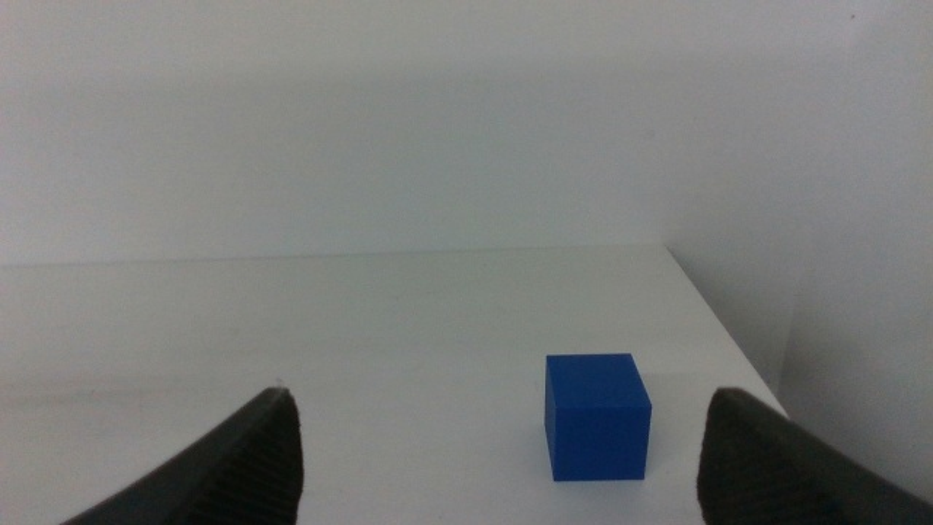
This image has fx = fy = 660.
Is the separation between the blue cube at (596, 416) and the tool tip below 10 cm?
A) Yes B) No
B
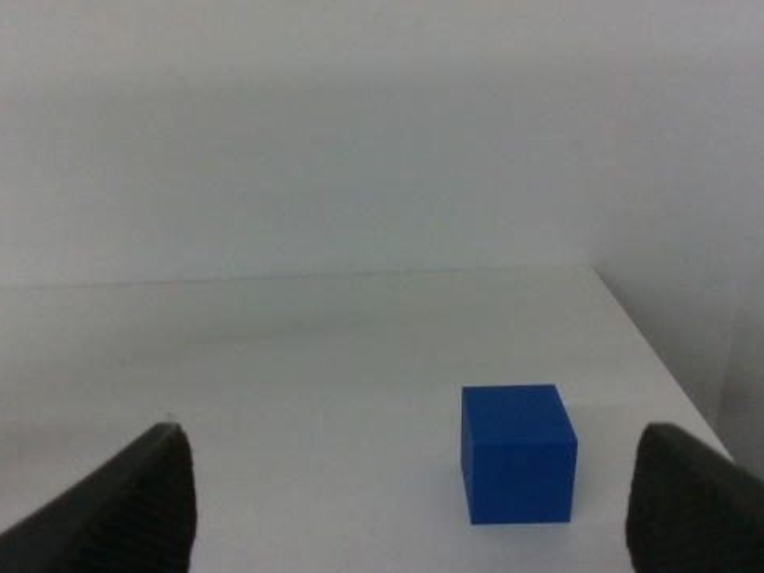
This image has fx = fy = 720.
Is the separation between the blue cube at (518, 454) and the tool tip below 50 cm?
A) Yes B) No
A
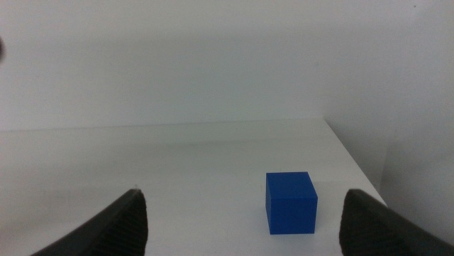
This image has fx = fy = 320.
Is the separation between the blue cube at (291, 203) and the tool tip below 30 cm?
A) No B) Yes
B
